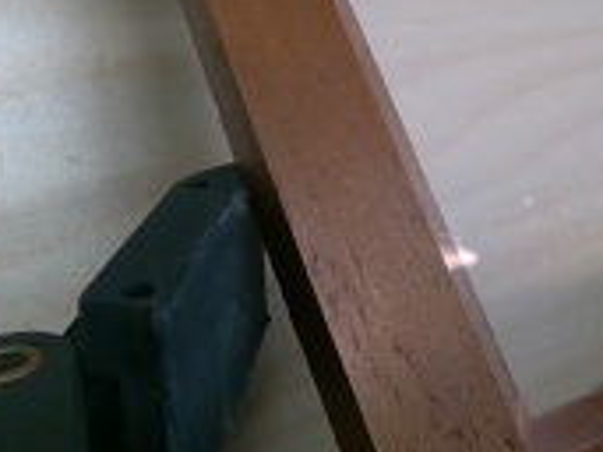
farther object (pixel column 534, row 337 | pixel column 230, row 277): pixel column 534, row 337
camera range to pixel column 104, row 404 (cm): 6.8
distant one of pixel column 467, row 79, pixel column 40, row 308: pixel column 467, row 79
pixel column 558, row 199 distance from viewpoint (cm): 15.4
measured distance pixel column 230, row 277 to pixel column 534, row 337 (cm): 8.1
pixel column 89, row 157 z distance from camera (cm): 11.9
